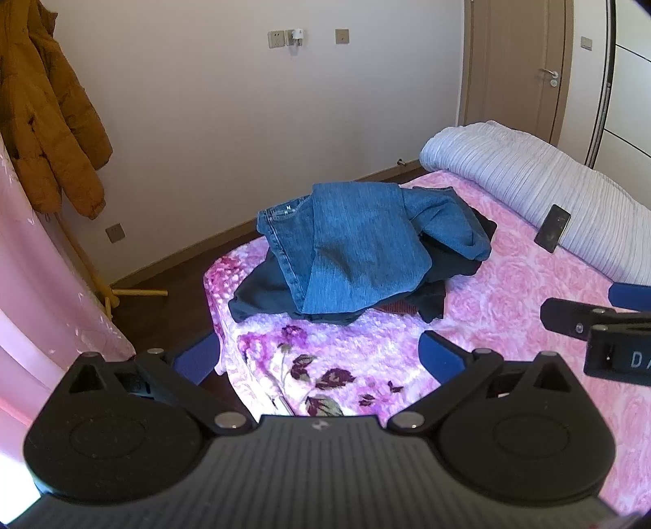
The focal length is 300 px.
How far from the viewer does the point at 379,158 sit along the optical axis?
186.4 cm

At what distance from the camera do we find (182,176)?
125.8 centimetres

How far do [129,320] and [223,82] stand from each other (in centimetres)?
116.8

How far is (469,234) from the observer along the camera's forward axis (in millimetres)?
553

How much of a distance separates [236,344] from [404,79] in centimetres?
179.9

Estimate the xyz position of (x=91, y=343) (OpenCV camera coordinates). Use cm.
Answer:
(-81.9, 29.0, 80.3)

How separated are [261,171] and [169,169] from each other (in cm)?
47.8

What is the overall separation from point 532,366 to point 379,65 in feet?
5.980

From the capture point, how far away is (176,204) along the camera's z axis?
131.5 cm

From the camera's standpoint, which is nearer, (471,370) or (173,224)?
(471,370)

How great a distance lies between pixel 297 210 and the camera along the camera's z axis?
58.2 cm

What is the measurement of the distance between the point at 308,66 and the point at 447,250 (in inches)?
47.92

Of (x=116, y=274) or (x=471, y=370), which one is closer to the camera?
(x=471, y=370)

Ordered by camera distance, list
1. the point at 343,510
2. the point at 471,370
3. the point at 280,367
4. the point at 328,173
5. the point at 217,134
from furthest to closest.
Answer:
the point at 328,173 > the point at 217,134 > the point at 280,367 > the point at 471,370 > the point at 343,510

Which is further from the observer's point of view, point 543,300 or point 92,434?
point 543,300

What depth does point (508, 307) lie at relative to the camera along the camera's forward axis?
57.0cm

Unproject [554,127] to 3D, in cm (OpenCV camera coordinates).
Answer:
(153.6, -88.7, 142.4)

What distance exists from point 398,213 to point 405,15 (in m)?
1.625

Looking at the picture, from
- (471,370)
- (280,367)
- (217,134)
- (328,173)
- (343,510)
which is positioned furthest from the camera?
(328,173)

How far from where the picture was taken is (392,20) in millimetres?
1302

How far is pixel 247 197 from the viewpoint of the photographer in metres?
1.522

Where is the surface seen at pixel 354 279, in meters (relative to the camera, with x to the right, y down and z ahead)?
(0.046, 0.027, 0.441)

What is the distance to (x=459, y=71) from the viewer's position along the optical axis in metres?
1.775
